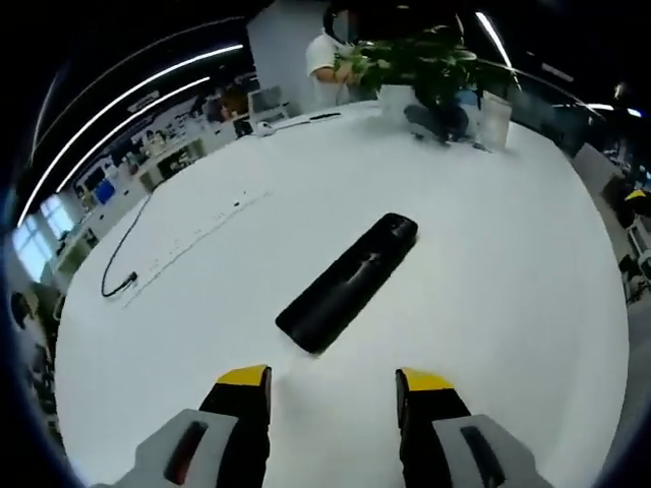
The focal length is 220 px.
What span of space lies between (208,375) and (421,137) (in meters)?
0.557

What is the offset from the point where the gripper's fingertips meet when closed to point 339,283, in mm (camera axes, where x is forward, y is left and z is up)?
(37, -4, 34)

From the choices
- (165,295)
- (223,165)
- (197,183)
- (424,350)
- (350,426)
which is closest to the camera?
(350,426)

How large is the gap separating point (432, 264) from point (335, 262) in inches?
3.37

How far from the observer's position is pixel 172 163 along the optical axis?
2121 millimetres

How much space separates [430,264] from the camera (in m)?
0.177

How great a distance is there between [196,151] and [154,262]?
2.398 metres

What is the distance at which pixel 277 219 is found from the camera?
25.1 cm

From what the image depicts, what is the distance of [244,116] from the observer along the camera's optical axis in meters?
1.782

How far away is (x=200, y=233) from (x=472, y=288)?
1.089 feet

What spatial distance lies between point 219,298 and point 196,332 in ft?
0.134

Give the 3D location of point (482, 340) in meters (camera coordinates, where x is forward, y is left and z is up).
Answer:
(0.124, -0.107, -0.058)

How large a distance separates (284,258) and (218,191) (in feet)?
0.858

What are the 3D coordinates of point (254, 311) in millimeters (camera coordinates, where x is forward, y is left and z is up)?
(168, 69, -42)

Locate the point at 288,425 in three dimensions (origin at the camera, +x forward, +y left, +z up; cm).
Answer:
(10.6, 3.1, -10.5)

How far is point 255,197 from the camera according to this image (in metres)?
0.299

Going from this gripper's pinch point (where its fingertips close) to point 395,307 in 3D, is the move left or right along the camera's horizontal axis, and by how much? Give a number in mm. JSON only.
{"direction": "right", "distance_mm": 46}

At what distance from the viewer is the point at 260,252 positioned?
21.5 cm

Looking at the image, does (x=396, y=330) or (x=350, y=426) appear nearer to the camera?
(x=350, y=426)

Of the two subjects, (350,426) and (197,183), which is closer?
(350,426)

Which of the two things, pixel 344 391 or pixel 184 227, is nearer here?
pixel 344 391

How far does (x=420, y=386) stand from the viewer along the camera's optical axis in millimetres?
78

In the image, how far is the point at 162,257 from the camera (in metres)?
0.243

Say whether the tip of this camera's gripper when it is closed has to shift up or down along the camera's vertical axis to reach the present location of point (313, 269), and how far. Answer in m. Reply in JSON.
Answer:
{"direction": "up", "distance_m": 0.043}

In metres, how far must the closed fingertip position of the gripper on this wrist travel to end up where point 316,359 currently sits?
0.023

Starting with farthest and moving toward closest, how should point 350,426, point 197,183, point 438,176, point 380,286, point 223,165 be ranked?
point 223,165
point 197,183
point 438,176
point 380,286
point 350,426

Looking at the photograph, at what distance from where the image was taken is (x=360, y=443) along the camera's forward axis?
0.094m
